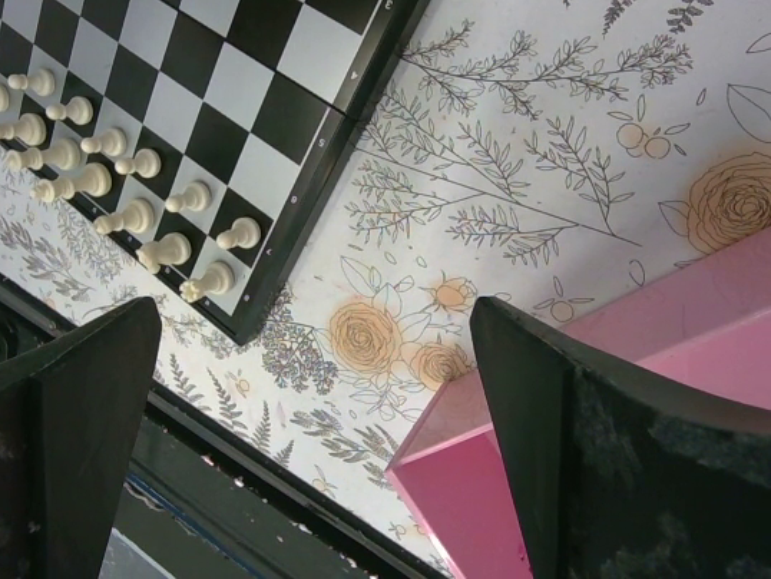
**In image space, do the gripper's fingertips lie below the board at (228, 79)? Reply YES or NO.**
YES.

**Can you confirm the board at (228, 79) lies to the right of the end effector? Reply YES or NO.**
NO

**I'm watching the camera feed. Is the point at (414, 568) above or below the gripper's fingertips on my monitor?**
Below.

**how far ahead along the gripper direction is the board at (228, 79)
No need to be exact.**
0.15 m forward.

